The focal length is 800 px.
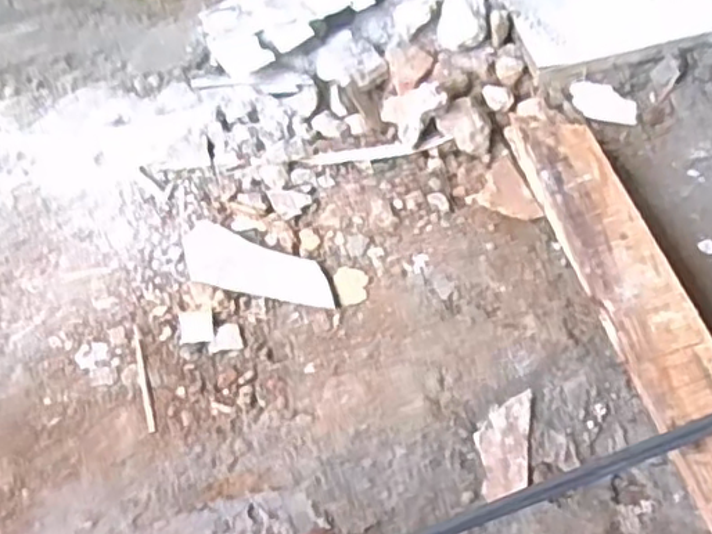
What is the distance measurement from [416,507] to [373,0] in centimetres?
46.2

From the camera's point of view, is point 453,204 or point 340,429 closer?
point 340,429

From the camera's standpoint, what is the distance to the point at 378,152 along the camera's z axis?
0.693 metres

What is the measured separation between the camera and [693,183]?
69.0 cm

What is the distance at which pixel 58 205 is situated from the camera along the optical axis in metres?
0.660

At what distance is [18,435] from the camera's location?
57.1 centimetres

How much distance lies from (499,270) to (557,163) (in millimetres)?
98

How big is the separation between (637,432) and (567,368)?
0.227 ft

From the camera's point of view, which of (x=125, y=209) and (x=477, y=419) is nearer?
(x=477, y=419)

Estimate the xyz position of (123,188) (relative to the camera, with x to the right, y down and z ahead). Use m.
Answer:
(-0.186, -0.063, 0.667)

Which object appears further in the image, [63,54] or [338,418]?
[63,54]

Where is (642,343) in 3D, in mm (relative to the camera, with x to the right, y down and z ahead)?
(201, 54, 546)

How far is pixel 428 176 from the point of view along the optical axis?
684mm

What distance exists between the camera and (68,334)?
1.998 ft

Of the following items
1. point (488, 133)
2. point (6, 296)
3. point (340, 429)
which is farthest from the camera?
point (488, 133)

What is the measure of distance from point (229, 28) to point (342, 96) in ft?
0.383

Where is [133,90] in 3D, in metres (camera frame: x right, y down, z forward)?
(-0.191, -0.152, 0.718)

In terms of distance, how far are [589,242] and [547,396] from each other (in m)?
0.120

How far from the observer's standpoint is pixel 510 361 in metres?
0.591

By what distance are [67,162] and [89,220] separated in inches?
2.44

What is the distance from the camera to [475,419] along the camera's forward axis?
1.844ft

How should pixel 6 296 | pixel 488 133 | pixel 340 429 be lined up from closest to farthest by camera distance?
pixel 340 429, pixel 6 296, pixel 488 133

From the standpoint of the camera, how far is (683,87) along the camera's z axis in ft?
2.414
